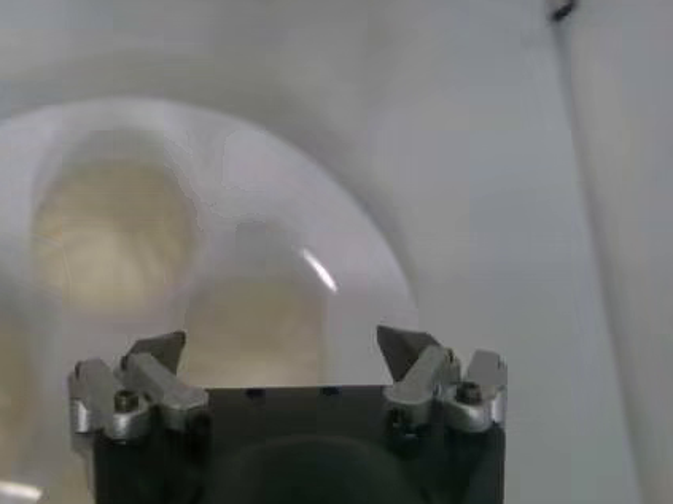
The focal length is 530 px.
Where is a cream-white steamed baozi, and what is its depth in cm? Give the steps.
Pixel: (115, 220)
Opposite edges: (34, 237), (193, 237)
Span in the image = 193 - 34 = 159 px
Real span ≈ 8.4 cm
Distance from the camera = focal length · real span / span in the image = 530 · 8.4 / 159 = 28.0 cm
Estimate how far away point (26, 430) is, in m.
0.263
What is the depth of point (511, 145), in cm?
37.4
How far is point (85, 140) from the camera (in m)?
0.289
